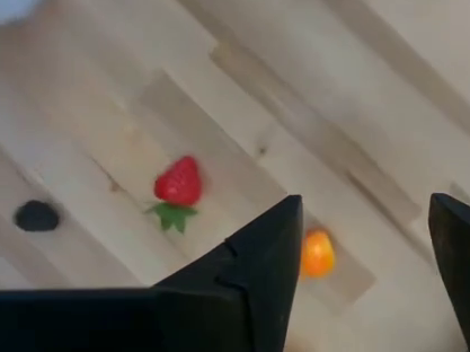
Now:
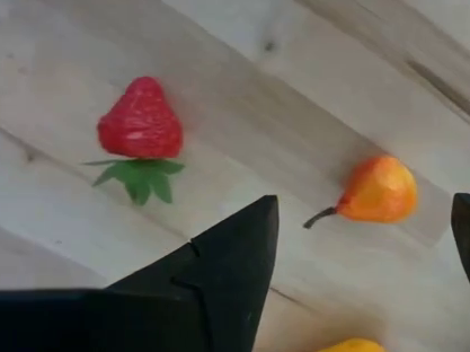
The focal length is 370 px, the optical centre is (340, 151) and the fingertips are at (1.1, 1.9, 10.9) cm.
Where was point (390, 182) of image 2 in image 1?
[316, 249]
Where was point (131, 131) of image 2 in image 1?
[171, 186]
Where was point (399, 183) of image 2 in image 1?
[322, 250]
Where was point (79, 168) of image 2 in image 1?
[139, 202]
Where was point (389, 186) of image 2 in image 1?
[315, 252]
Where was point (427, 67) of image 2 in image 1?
[360, 180]
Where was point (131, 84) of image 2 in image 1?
[179, 159]
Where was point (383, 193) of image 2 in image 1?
[311, 256]
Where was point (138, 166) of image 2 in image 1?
[170, 208]
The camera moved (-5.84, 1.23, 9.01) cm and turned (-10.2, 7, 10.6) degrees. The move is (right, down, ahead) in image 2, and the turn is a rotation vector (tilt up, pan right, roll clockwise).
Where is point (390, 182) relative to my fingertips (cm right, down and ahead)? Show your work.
Match in image 1: (316, 249)
Lens distortion: small
With the camera's turn undone = (316, 249) rotated by (10.2, -7, -10.6) degrees = (284, 189)
Disparity in x = 284 − 390 = -106 px
Pixels from centre = 284 − 340 = -56 px
Depth = (focal length × move right − pixels from centre × move ahead) / disparity = (370 × (-5.84) − (-56) × 9.01) / (-106) = (-2160.8 − (-504.56)) / (-106) = -1656.24 / (-106) = 15.6 cm
Right of the camera = (x − centre x) × depth / focal length = (390 − 340) × 15.6 / 370 = 2.1 cm
Down from the camera = (y − centre y) × depth / focal length = (182 − 151) × 15.6 / 370 = 1.3 cm
Offset = (right, down, depth) − fingertips = (2.1, 1.3, 15.6) − (1.1, 1.9, 10.9) = (1.0, -0.6, 4.7) cm
Between the fingers? no
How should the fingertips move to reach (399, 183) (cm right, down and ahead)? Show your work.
Match in image 1: (322, 250)
Lens distortion: small
With the camera's turn undone = (322, 250) rotated by (10.2, -7, -10.6) degrees = (290, 189)
Disparity in x = 290 − 399 = -109 px
Pixels from centre = 290 − 340 = -50 px
Depth = (focal length × move right − pixels from centre × move ahead) / disparity = (370 × (-5.84) − (-50) × 9.01) / (-109) = (-2160.8 − (-450.5)) / (-109) = -1710.3 / (-109) = 15.7 cm
Right of the camera = (x − centre x) × depth / focal length = (399 − 340) × 15.7 / 370 = 2.5 cm
Down from the camera = (y − centre y) × depth / focal length = (183 − 151) × 15.7 / 370 = 1.4 cm
Offset = (right, down, depth) − fingertips = (2.5, 1.4, 15.7) − (1.1, 1.9, 10.9) = (1.4, -0.5, 4.8) cm
Between the fingers? no
